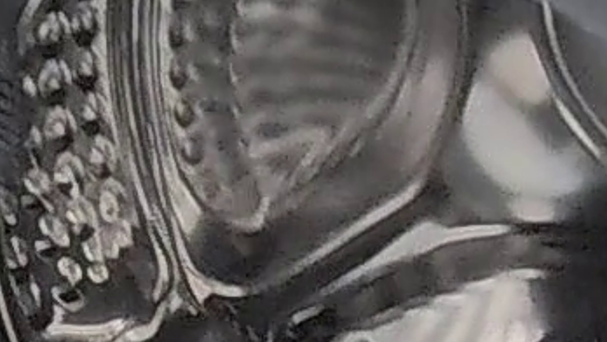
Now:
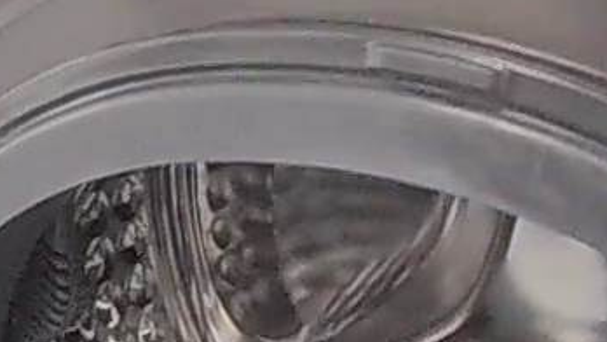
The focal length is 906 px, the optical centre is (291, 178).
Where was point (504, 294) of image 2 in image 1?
[461, 163]
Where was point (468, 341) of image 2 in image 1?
[426, 211]
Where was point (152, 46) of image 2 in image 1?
out of view
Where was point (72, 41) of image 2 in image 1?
out of view
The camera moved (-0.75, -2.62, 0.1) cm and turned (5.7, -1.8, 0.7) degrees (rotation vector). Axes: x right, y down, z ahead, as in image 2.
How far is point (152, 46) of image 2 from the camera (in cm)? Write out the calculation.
Same point in image 1: out of view, so can't triangulate
Estimated depth: about 15.6 cm
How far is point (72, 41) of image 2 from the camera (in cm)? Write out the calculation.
Same point in image 1: out of view, so can't triangulate
Estimated depth: about 16.6 cm
